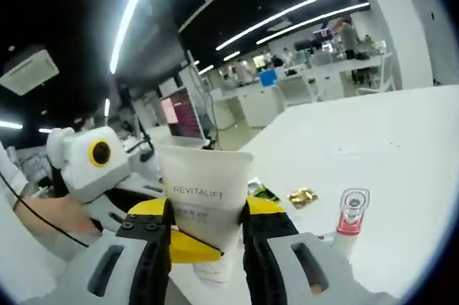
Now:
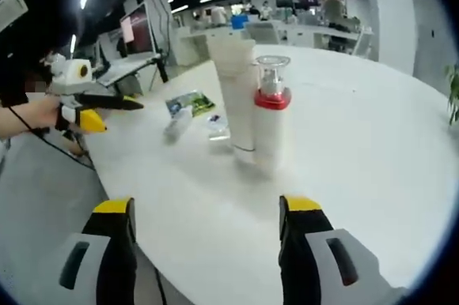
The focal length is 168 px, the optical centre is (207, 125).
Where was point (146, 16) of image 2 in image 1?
[190, 101]
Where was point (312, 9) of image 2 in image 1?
[328, 43]
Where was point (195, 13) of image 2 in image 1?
[221, 72]
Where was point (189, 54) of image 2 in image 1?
[225, 116]
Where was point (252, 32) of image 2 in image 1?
[283, 88]
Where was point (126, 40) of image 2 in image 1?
[168, 121]
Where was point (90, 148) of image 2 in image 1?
hidden
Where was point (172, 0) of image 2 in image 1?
[198, 62]
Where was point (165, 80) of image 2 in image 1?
hidden
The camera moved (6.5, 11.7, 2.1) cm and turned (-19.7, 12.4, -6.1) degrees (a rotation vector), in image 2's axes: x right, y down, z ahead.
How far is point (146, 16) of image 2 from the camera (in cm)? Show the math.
Same point in image 1: (190, 101)
Lens distortion: too large to triangulate
Depth ≈ 53.3 cm
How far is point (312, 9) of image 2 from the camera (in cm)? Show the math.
Same point in image 1: (328, 43)
Lens distortion: too large to triangulate
Depth ≈ 287.1 cm
